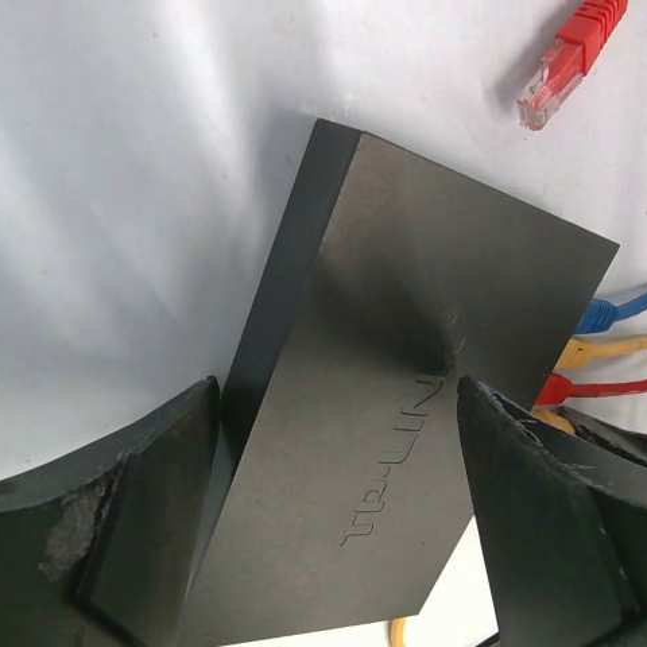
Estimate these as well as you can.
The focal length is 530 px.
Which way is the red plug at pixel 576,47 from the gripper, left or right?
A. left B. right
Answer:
B.
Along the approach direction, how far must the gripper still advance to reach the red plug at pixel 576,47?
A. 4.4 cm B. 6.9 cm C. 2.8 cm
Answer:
B.
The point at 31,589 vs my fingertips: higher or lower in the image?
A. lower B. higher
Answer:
A.
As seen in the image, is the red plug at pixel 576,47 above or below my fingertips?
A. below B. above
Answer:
B.
